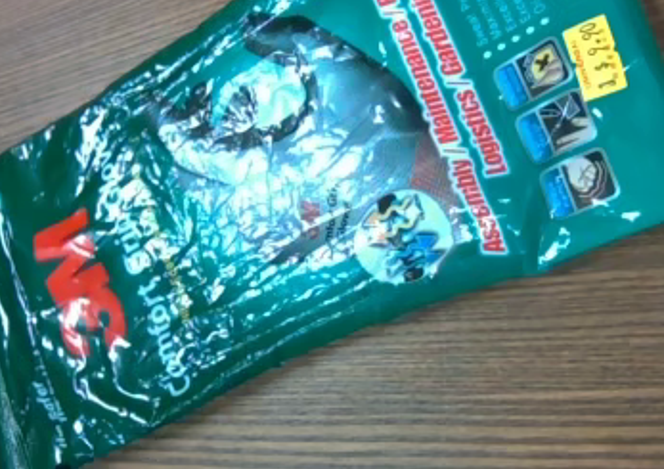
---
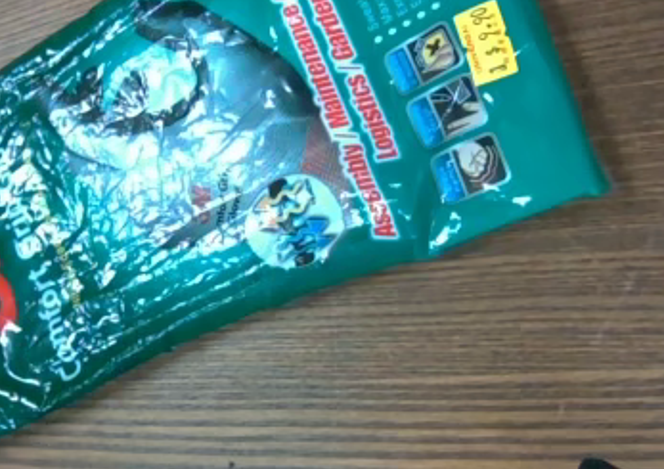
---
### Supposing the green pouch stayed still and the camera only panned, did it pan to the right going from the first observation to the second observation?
yes

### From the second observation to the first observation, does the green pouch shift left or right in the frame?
right

